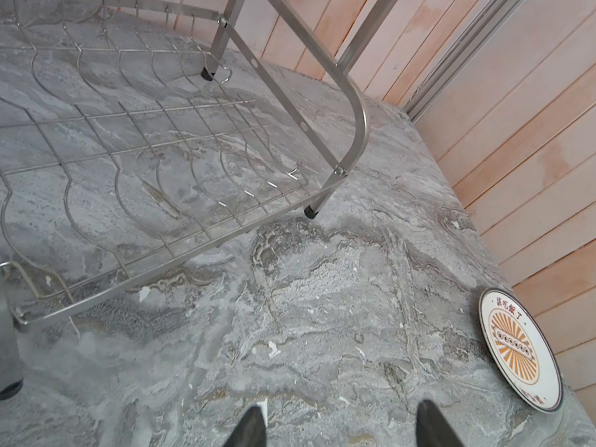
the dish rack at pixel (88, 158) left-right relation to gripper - left
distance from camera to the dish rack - 315 mm
